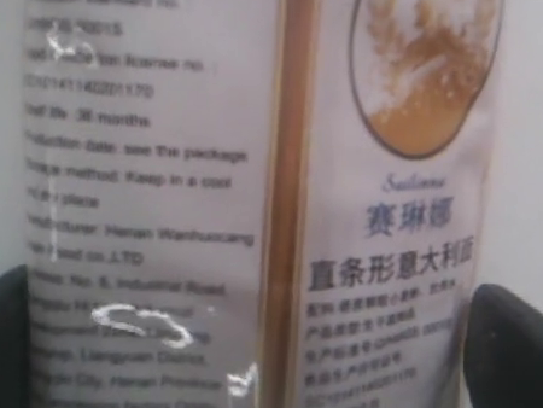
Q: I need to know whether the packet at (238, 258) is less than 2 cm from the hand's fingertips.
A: no
